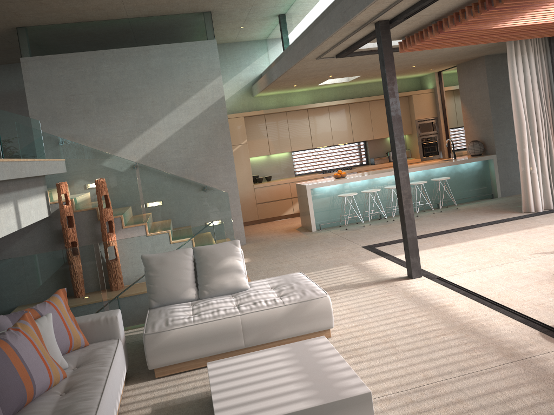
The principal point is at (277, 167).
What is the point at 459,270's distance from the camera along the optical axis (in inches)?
220

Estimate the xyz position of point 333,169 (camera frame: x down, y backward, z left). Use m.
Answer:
(0.05, -12.09, -1.43)

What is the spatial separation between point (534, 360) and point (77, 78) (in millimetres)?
7687

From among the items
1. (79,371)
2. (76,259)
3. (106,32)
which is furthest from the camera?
(106,32)

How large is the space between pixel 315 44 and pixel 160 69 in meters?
3.34

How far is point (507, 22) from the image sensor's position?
552 centimetres

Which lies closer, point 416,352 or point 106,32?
point 416,352

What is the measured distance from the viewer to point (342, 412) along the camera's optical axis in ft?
8.96

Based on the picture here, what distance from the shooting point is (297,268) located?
664 cm

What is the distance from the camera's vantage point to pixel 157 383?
3794 millimetres

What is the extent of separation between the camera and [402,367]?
3499 millimetres

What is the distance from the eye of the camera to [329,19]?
5.69 meters

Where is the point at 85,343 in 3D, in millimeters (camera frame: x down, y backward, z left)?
(1351, -3667, 1471)

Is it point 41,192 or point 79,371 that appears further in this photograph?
point 41,192

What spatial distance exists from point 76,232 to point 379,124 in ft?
24.9

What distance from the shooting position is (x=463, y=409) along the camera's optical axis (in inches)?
113

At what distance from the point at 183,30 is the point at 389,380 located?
6987mm

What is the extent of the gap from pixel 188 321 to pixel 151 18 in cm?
615

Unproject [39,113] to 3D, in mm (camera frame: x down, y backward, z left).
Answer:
(-917, -8076, 4007)

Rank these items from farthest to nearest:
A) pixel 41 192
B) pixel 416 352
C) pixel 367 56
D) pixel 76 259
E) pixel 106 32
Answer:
1. pixel 106 32
2. pixel 367 56
3. pixel 41 192
4. pixel 76 259
5. pixel 416 352

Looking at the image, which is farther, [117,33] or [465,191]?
[465,191]

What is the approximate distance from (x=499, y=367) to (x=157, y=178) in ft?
17.3

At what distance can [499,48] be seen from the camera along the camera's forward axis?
359 inches
